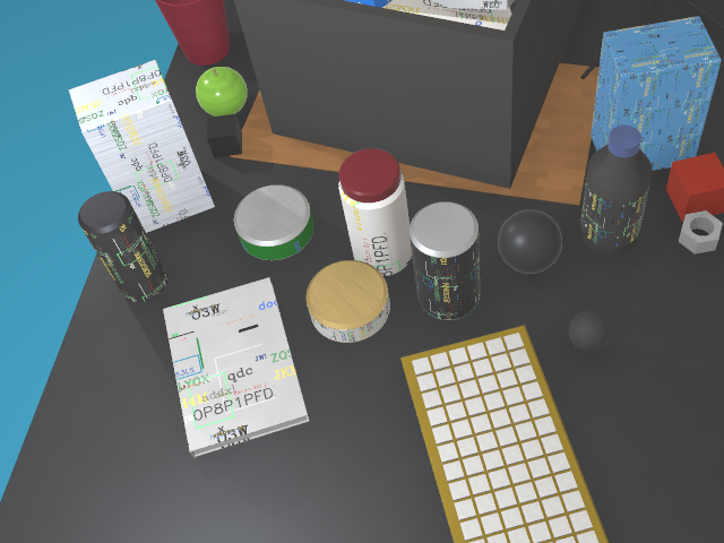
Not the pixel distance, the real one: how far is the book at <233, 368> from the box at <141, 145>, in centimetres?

25.0

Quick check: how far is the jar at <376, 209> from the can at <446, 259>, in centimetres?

8.8

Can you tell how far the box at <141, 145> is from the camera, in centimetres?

98.4

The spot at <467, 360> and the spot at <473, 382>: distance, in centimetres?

2.6

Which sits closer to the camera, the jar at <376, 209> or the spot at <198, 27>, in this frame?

jar at <376, 209>

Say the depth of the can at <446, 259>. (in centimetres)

88.0

